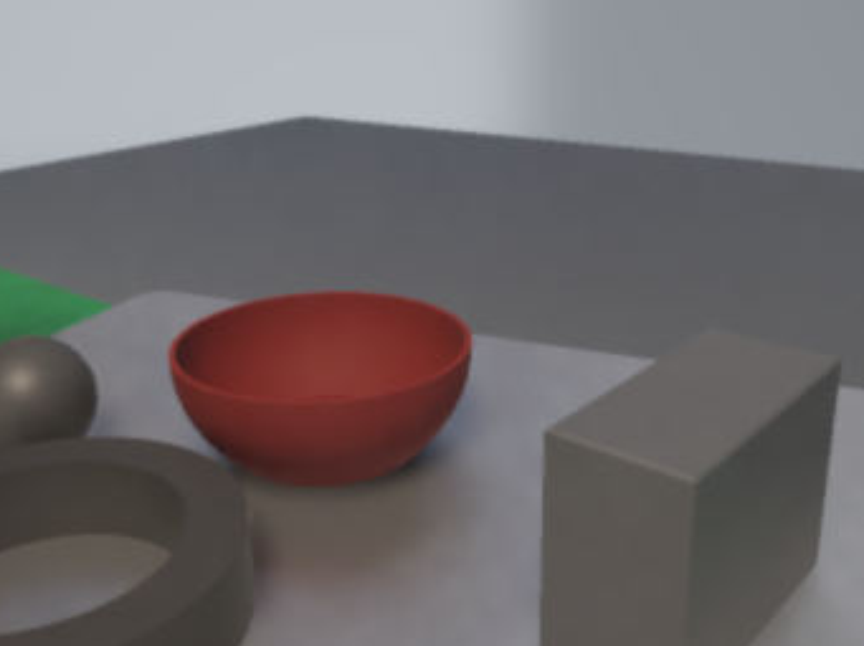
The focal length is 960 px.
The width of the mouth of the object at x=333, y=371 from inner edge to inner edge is 3.8 inches.
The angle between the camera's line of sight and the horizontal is 20°.
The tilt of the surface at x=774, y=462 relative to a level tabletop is 90°.
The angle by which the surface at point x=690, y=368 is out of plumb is 90°.
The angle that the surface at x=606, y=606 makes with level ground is 90°.
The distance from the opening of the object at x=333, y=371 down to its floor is 1.4 inches.
